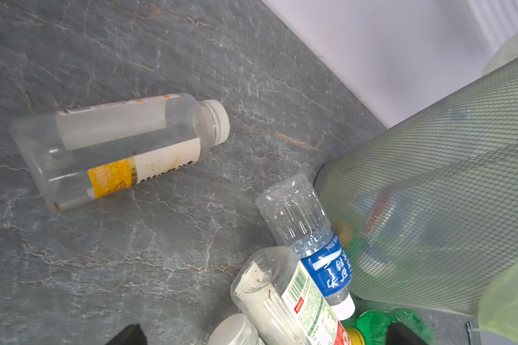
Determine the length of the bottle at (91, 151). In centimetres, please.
14.7cm

